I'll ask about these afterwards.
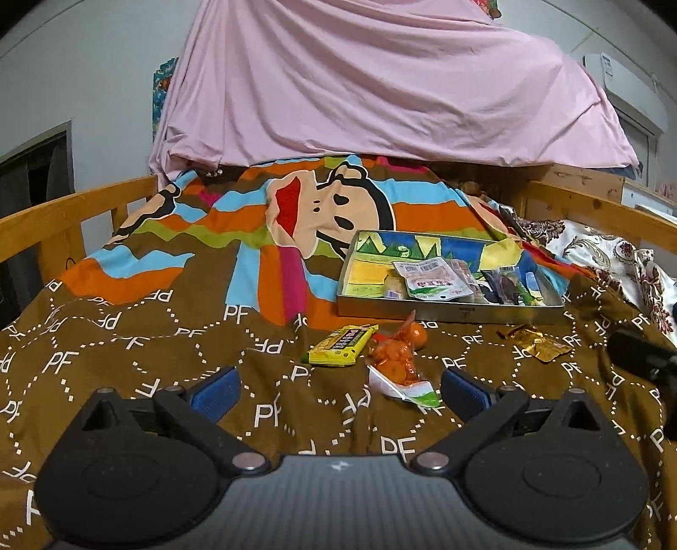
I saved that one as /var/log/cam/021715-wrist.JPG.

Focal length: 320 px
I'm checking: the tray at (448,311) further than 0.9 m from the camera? no
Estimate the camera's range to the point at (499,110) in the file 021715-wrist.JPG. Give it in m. The point at (499,110) in the file 021715-wrist.JPG sits about 0.688 m away.
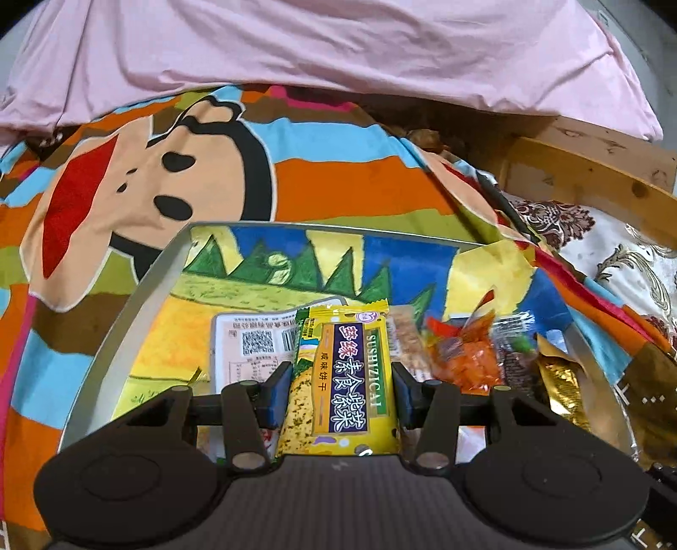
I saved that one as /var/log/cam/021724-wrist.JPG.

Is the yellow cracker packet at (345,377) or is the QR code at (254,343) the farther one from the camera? It's the QR code.
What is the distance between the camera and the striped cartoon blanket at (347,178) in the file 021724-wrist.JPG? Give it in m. I'd estimate 0.361 m.
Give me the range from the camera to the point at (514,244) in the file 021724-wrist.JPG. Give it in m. I'd estimate 0.287 m.
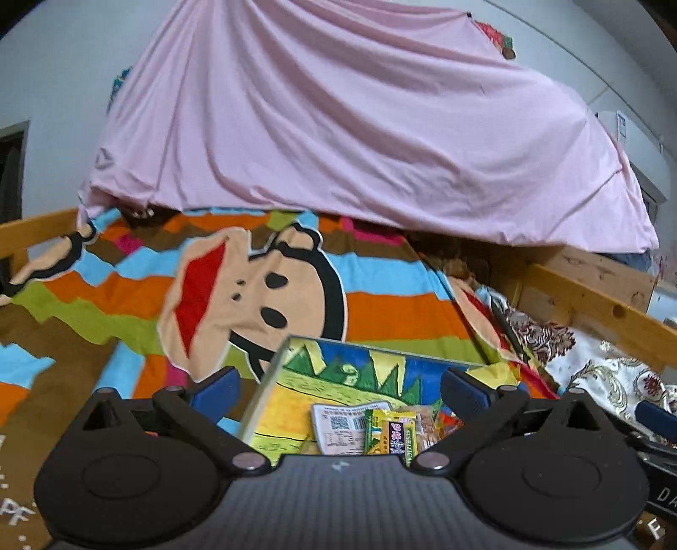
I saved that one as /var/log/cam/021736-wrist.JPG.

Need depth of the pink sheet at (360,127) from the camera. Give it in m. About 0.621 m from the camera.
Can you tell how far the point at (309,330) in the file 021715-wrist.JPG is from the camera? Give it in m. Around 0.396 m.
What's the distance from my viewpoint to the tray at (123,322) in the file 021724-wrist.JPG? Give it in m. 0.183 m or so.
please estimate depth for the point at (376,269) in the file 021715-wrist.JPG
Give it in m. It's roughly 0.560 m from the lens.
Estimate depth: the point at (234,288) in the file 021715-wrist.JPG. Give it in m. 0.398 m, roughly.
